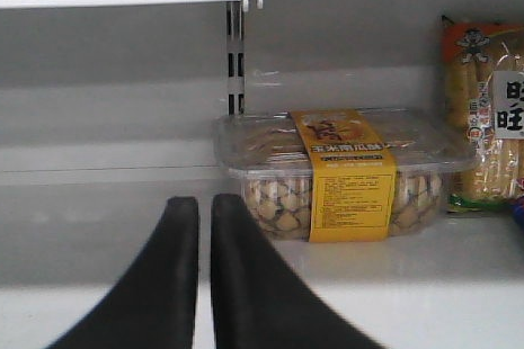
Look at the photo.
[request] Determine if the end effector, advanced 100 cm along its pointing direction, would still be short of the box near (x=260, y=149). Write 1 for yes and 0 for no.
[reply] 0
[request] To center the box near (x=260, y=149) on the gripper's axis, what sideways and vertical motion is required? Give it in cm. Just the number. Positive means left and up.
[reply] [-6.4, -17.3]
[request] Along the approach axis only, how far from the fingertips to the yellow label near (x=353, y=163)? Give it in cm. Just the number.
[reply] 34.2
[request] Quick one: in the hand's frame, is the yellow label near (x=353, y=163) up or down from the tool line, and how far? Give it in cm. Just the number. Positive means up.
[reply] -16.2
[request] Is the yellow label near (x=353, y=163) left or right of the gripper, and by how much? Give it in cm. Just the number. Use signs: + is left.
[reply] -14.0
